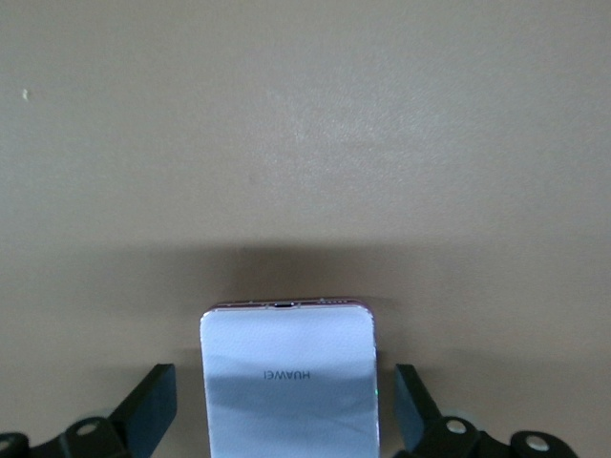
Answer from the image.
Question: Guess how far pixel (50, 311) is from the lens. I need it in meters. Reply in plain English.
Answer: Somewhere near 0.172 m.

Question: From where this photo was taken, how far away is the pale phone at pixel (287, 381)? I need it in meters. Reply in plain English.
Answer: 0.155 m from the camera.

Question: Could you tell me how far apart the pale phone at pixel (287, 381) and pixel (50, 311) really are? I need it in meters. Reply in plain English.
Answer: I'd say 0.117 m.

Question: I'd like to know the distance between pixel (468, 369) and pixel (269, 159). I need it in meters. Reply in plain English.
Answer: My estimate is 0.131 m.

